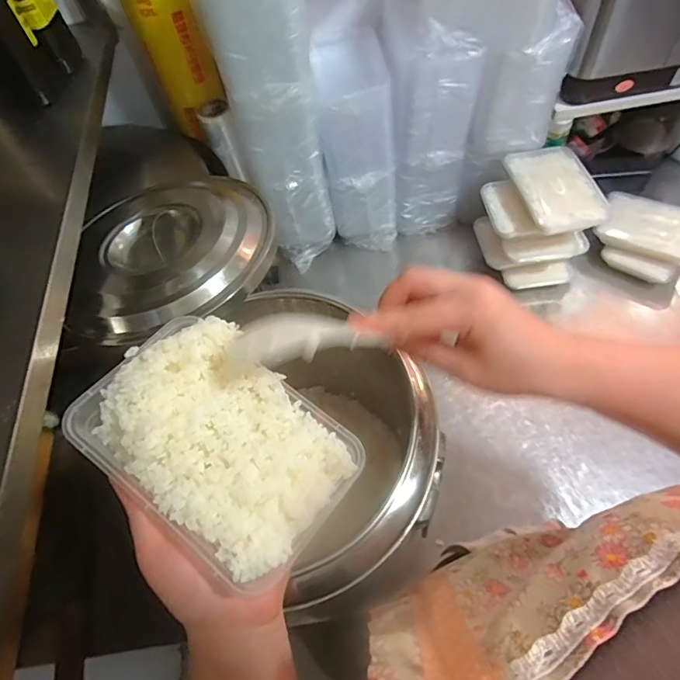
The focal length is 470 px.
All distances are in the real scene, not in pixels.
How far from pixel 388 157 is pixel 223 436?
61.6cm

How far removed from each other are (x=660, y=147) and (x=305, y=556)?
96.3 centimetres

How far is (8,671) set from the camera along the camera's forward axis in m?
0.592

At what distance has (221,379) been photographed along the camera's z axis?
0.311 metres

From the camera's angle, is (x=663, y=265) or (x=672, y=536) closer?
(x=672, y=536)

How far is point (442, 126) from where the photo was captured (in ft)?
2.361

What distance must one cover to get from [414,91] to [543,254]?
32.4 cm

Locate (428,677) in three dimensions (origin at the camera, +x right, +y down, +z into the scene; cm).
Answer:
(4.4, 16.6, 23.1)

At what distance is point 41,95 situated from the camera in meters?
0.569

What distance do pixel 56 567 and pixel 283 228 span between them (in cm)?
62.2

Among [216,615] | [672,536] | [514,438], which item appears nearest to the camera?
[672,536]

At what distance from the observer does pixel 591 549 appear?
247 mm

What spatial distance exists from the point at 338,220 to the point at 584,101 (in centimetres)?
43.6

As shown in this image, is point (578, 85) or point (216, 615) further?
point (578, 85)

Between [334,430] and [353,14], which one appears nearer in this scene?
[334,430]

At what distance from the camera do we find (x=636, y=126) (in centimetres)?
90.5

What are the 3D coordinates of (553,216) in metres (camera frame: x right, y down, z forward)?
(0.312, -0.181, 0.689)

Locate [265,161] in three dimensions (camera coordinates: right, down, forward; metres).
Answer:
(-0.116, -0.276, 0.731)

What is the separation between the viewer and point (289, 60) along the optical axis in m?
0.598

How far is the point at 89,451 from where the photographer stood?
289 millimetres

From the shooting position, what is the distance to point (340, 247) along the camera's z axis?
3.089 ft

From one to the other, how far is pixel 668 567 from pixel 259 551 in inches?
7.89

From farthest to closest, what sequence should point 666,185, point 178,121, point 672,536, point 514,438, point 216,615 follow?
1. point 666,185
2. point 178,121
3. point 514,438
4. point 216,615
5. point 672,536
